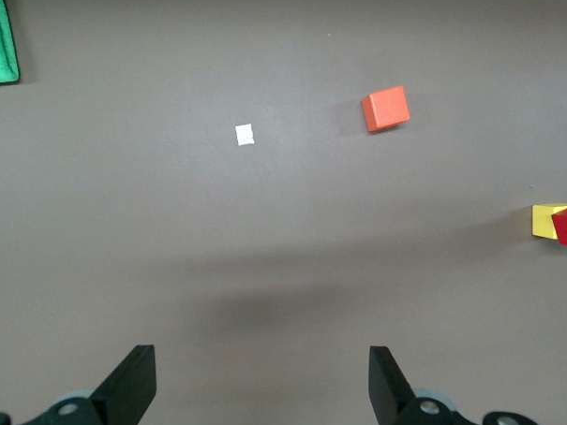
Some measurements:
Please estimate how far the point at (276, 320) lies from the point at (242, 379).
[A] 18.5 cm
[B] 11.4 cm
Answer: B
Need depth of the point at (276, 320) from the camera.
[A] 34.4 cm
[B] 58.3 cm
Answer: B
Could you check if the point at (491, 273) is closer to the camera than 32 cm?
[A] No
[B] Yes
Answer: A
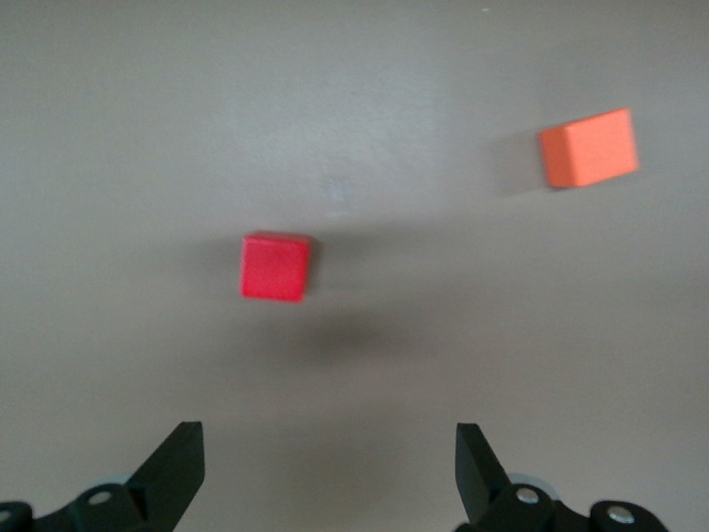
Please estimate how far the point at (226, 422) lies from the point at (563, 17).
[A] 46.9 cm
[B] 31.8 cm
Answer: A
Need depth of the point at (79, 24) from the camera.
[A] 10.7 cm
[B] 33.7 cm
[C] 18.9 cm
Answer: B
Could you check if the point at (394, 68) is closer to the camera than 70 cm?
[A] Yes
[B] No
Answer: A
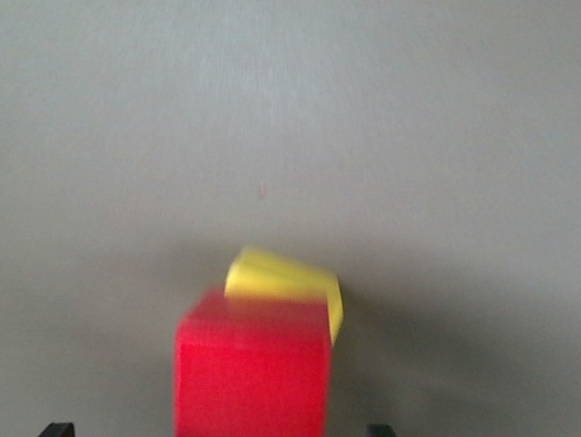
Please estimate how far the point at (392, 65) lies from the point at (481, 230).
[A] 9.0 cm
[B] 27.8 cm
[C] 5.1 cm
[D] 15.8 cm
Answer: A
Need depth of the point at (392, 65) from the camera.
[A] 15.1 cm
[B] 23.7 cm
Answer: B
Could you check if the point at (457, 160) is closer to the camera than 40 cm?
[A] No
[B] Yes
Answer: B
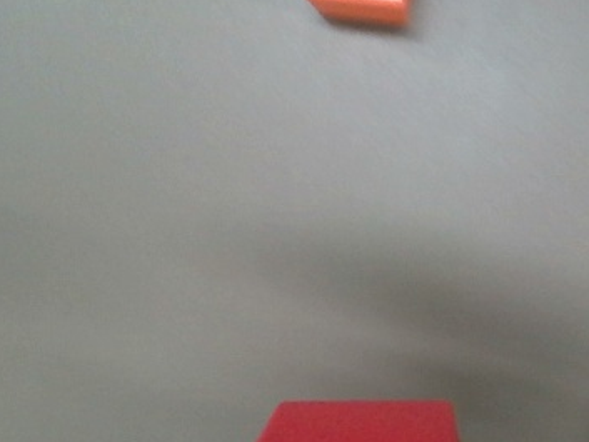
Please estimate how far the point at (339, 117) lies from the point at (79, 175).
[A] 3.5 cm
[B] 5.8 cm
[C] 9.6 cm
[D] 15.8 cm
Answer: D
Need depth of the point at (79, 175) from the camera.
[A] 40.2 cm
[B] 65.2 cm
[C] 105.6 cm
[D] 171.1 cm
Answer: A
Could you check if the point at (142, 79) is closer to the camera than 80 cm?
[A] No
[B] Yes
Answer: B
